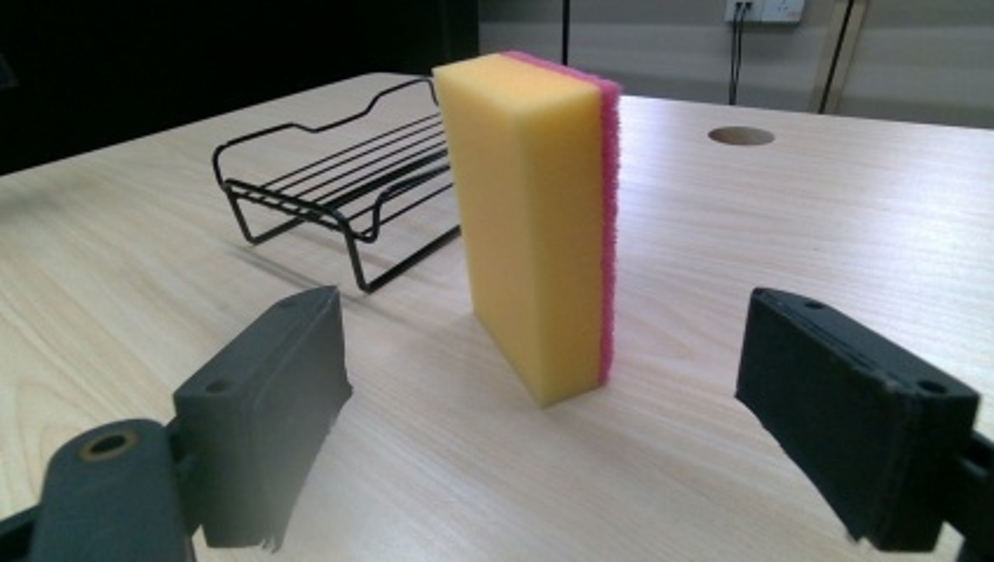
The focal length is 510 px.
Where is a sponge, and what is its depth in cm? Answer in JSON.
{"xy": [528, 111], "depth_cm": 12.7}
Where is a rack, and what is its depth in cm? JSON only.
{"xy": [366, 174], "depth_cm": 39.6}
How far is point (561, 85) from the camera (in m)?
0.14
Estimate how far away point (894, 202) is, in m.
0.29
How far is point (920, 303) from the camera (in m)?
0.22
